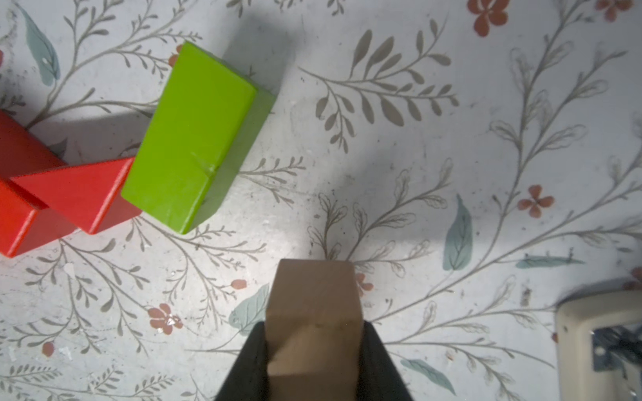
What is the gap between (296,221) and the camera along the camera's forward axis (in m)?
0.129

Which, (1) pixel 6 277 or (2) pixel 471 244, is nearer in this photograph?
(2) pixel 471 244

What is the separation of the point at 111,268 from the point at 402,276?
0.507 feet

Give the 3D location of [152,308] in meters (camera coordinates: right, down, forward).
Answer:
(-0.094, 0.056, 0.147)

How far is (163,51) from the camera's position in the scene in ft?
0.372

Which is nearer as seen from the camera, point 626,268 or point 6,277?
point 626,268

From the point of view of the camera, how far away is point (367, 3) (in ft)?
0.344

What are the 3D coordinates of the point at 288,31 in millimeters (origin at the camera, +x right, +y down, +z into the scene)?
(-14, -67, 109)

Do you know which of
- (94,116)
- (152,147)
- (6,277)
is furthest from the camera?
(6,277)

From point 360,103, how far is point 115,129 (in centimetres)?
11.6

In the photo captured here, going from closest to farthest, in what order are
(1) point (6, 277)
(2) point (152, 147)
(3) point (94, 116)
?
(2) point (152, 147) < (3) point (94, 116) < (1) point (6, 277)

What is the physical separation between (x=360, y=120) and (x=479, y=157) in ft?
0.180

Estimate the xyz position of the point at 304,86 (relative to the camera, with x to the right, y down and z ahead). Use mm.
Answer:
(-7, -47, 114)

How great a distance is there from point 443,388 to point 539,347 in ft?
0.171

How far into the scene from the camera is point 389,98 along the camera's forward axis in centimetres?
11.3

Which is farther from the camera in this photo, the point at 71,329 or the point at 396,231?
the point at 71,329

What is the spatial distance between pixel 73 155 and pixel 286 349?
0.137 metres

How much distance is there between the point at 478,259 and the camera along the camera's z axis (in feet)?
0.424

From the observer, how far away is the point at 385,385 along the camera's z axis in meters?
0.069

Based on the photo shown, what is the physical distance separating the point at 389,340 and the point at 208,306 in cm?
9.8

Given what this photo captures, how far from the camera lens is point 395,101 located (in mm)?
114

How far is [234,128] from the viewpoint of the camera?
0.091m

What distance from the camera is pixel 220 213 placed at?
13.1cm
